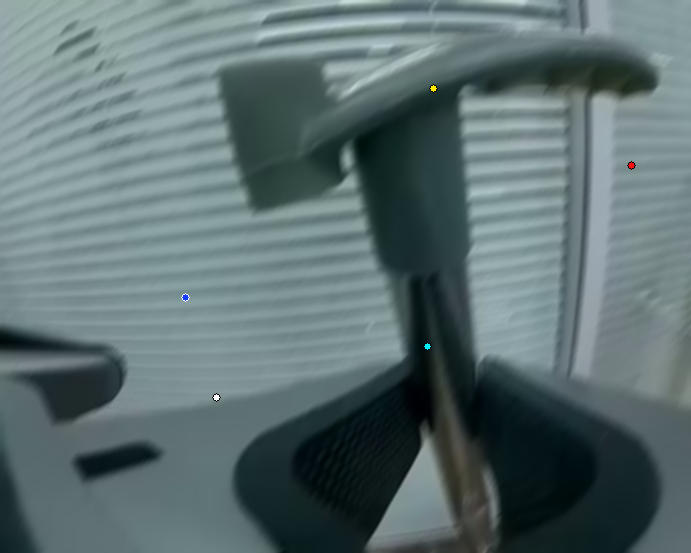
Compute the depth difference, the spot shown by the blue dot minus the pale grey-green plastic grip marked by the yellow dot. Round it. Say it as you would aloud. thirty-two centimetres
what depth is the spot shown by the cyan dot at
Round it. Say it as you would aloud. seven centimetres
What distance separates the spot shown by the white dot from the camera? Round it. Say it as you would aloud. forty-two centimetres
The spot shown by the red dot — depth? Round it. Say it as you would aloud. twenty-two centimetres
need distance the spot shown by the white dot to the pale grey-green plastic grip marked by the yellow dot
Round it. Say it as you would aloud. forty-six centimetres
